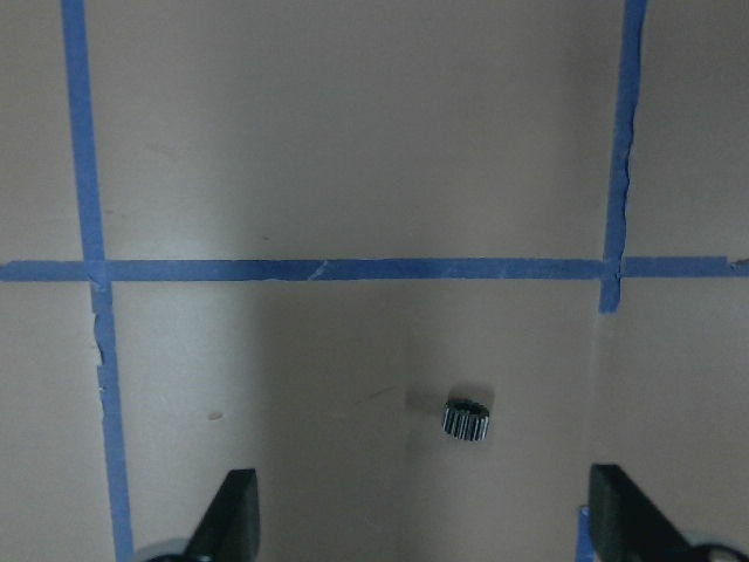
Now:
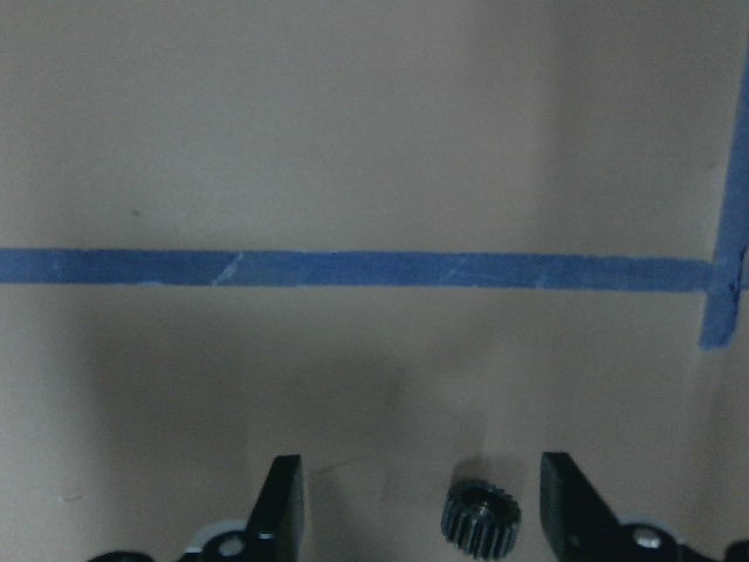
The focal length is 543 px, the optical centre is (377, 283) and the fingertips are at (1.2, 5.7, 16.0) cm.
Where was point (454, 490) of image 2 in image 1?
[450, 403]
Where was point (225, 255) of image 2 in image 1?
[316, 262]
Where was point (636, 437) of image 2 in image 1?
[561, 370]
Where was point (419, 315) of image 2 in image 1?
[430, 296]
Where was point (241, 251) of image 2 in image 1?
[326, 259]
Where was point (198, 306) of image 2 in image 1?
[299, 292]
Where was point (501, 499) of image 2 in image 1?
[478, 408]
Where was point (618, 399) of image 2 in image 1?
[549, 346]
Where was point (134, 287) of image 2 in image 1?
[262, 282]
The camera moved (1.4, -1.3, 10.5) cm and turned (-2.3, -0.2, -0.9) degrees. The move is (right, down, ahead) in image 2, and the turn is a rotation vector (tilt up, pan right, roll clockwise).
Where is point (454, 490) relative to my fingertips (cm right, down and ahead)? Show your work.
Match in image 1: (450, 403)
Lens distortion: small
With the camera's turn undone = (450, 403) rotated by (2.3, 0.2, 0.9) degrees = (450, 382)
Shift in y = 382 - 490 = -108 px
Pixels from centre = 382 - 283 = 99 px
Depth = (focal length * move down - pixels from centre * move ahead) / shift = (543 * (-1.3) - 99 * 10.5) / (-108) = (-705.9 - 1039.5) / (-108) = -1745.4 / (-108) = 16.2 cm
Right of the camera = (x - centre x) * depth / focal length = (454 - 377) * 16.2 / 543 = 2.3 cm
Down from the camera = (y - centre y) * depth / focal length = (490 - 283) * 16.2 / 543 = 6.2 cm
Offset = (right, down, depth) - fingertips = (2.3, 6.2, 16.2) - (1.2, 5.7, 16.0) = (1.1, 0.5, 0.2) cm
Between the fingers? yes
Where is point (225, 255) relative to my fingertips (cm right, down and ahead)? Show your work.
Match in image 1: (316, 262)
Lens distortion: small
With the camera's turn undone = (316, 262) rotated by (2.3, 0.2, 0.9) degrees = (318, 239)
Shift in x = 318 - 225 = 93 px
Pixels from centre = 318 - 377 = -59 px
Depth = (focal length * move right - pixels from centre * move ahead) / shift = (543 * 1.4 - (-59) * 10.5) / 93 = (760.2 - (-619.5)) / 93 = 1379.7 / 93 = 14.8 cm
Right of the camera = (x - centre x) * depth / focal length = (225 - 377) * 14.8 / 543 = -4.1 cm
Down from the camera = (y - centre y) * depth / focal length = (255 - 283) * 14.8 / 543 = -0.8 cm
Offset = (right, down, depth) - fingertips = (-4.1, -0.8, 14.8) - (1.2, 5.7, 16.0) = (-5.3, -6.5, -1.2) cm
Between the fingers? no
